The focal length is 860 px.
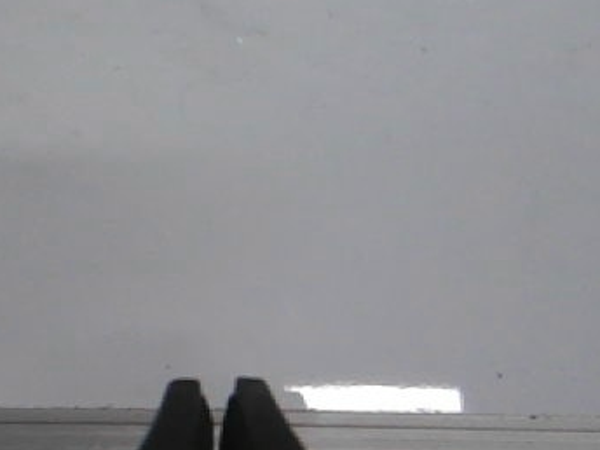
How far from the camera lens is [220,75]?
0.180 metres

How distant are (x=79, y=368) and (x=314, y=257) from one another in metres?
0.053

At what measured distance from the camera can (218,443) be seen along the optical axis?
0.101 meters

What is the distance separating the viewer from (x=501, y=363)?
0.177 m

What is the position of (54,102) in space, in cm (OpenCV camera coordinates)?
(-5.2, -2.6, 17.7)

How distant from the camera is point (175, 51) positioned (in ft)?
0.589

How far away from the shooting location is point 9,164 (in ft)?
0.574

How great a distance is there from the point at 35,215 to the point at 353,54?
0.244ft

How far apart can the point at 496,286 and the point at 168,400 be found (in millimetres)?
92

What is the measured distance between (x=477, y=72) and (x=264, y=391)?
0.099m

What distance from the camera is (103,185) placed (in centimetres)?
17.6

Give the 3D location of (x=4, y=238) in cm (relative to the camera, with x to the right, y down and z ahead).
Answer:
(-6.1, 0.3, 17.3)

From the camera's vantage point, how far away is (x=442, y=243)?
0.586 feet

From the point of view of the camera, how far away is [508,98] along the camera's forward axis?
0.599 ft

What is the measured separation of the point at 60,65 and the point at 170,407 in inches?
3.96

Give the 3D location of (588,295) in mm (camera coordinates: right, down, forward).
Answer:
(57, 14, 179)

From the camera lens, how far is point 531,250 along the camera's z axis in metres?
0.179

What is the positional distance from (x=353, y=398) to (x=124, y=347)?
1.85 inches
